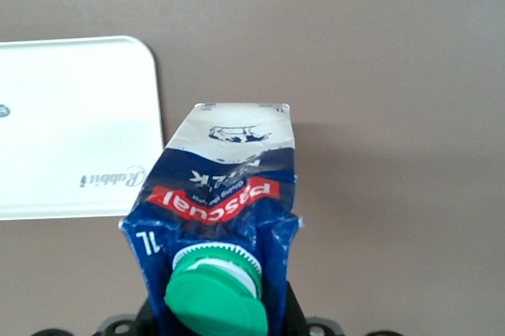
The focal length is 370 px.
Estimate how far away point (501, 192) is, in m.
0.481
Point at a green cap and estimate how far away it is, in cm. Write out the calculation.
Pixel: (214, 289)
Edges: (166, 294), (260, 291)
Apparent span = √((260 − 166)² + (294 − 291)²) = 94 px
Real span ≈ 3.0 cm
Depth = focal length × real span / apparent span = 370 × 3.0 / 94 = 11.8 cm
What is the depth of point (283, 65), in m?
0.441
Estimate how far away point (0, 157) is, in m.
0.474
